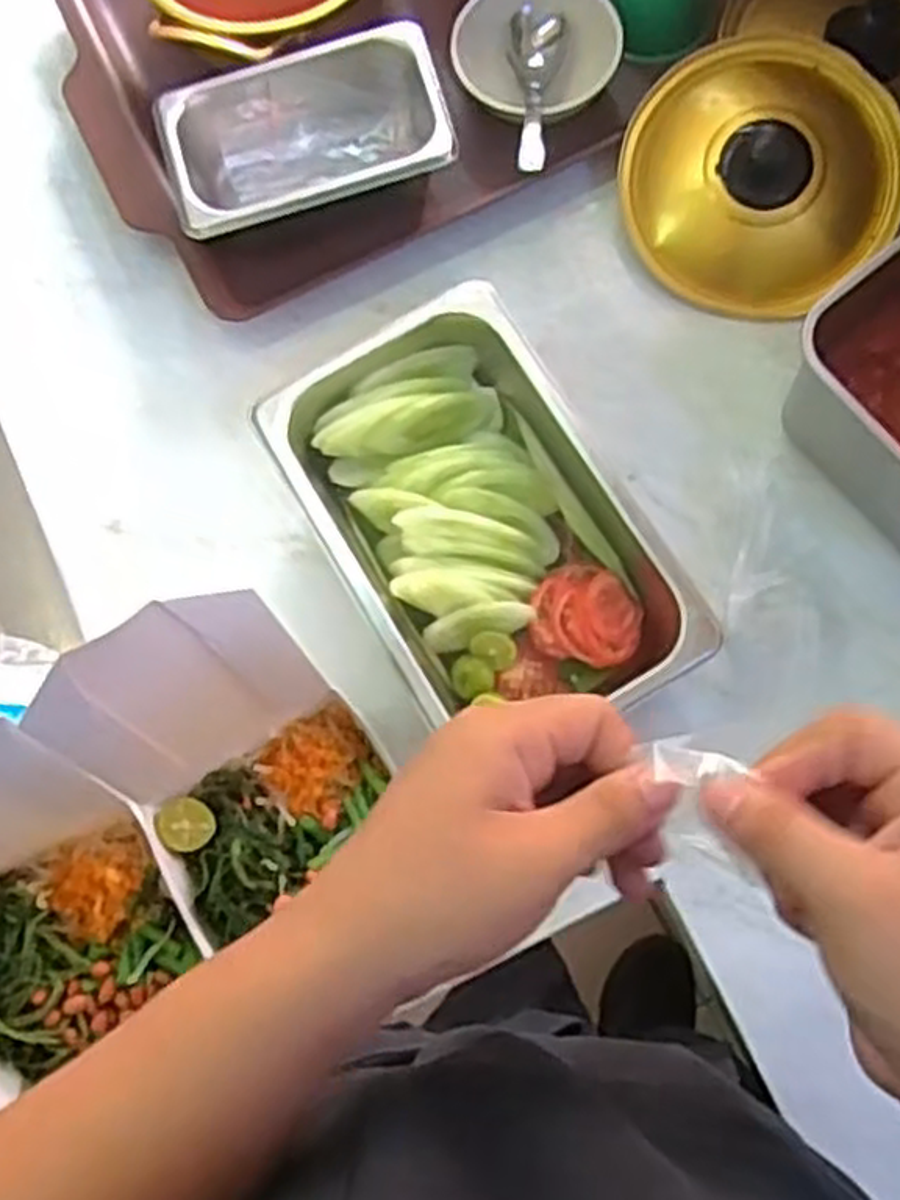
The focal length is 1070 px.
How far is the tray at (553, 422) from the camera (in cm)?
61.8
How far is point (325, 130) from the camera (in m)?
0.655
